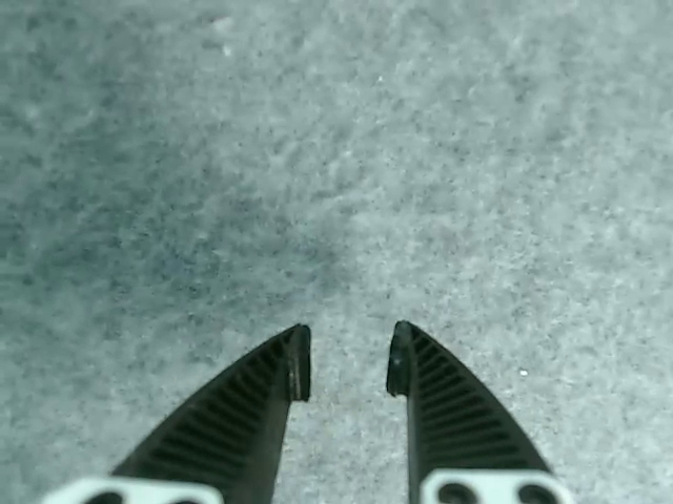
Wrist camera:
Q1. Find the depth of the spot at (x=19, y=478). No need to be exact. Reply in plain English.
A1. The spot at (x=19, y=478) has a depth from the camera of 15 cm.

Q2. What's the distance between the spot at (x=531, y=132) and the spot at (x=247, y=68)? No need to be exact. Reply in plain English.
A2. The spot at (x=247, y=68) lies at a distance from the spot at (x=531, y=132) of about 8 cm.

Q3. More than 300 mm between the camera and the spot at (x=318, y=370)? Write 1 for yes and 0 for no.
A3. 0

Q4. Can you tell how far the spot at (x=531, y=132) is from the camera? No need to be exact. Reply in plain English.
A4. Measured from the camera, the spot at (x=531, y=132) is 14 cm away.

